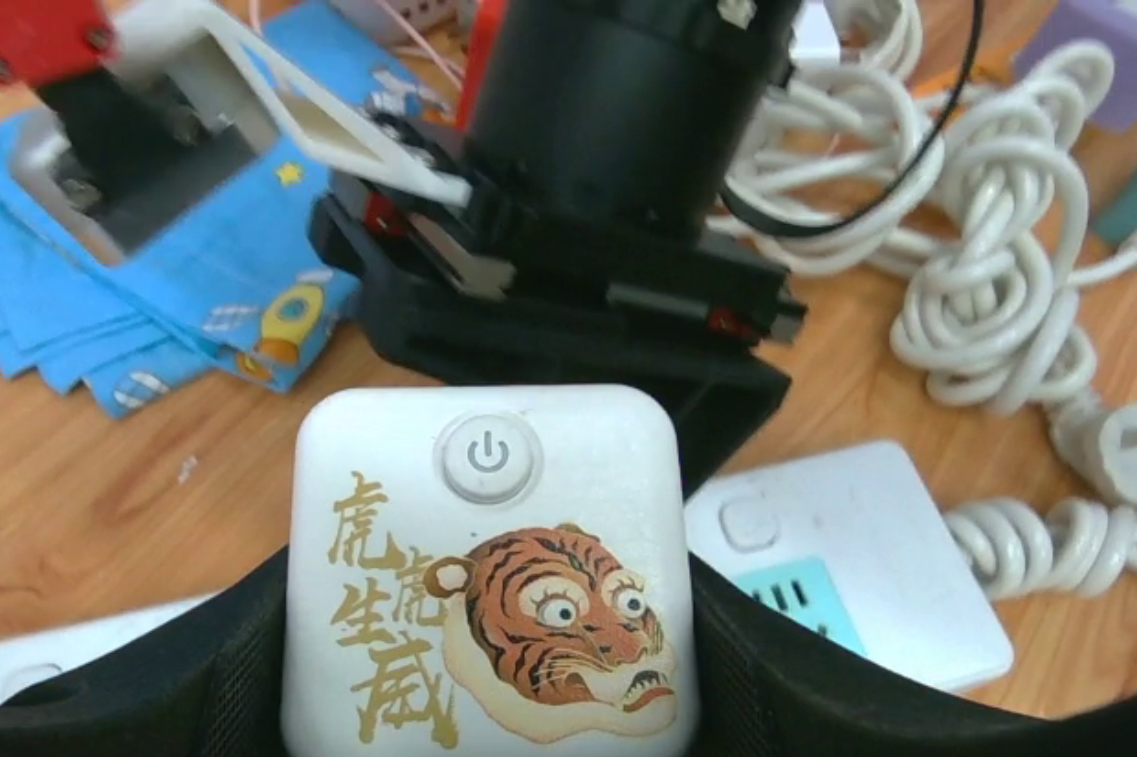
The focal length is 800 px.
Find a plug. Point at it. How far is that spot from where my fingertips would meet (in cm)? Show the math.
Where the fingertips would meet: pixel (498, 546), depth ≈ 14.9 cm
Plug: pixel (1123, 451), depth ≈ 25.6 cm
Forward = object depth − fingertip depth = 25.6 − 14.9 = 10.7 cm
Right of the fingertips ≈ 20.4 cm
Down from the fingertips ≈ -1.7 cm
Total distance = √(forward² + right² + down²) = √(10.7² + 20.4² + (-1.7)²) = 23.1 cm
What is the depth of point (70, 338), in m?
0.294
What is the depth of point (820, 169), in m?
0.293
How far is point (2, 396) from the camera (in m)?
0.293
